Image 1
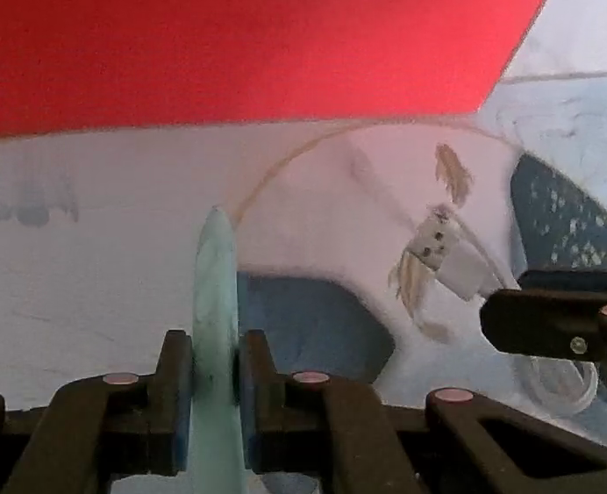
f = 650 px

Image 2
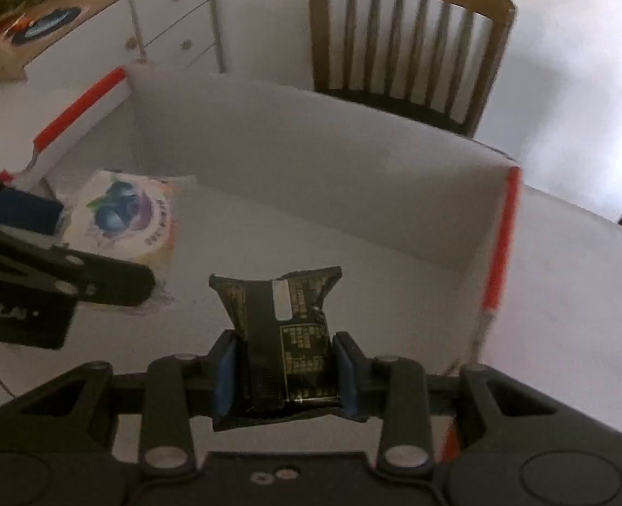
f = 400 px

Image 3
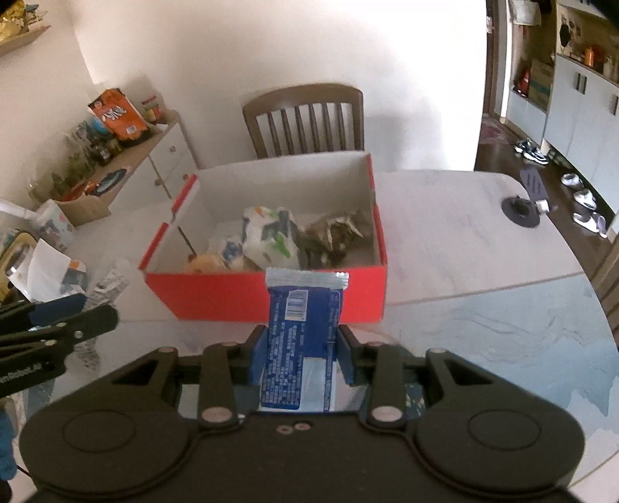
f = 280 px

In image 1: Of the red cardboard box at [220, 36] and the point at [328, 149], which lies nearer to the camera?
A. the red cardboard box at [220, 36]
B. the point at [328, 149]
A
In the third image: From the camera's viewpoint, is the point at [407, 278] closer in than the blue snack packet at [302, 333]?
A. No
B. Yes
A
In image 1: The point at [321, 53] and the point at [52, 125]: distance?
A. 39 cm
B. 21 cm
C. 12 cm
C
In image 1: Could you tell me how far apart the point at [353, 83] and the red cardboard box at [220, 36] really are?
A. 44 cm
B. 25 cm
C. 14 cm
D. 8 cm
D
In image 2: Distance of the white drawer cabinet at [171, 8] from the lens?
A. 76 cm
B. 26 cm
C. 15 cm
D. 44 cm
A
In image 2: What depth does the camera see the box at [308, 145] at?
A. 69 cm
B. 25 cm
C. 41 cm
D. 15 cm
B
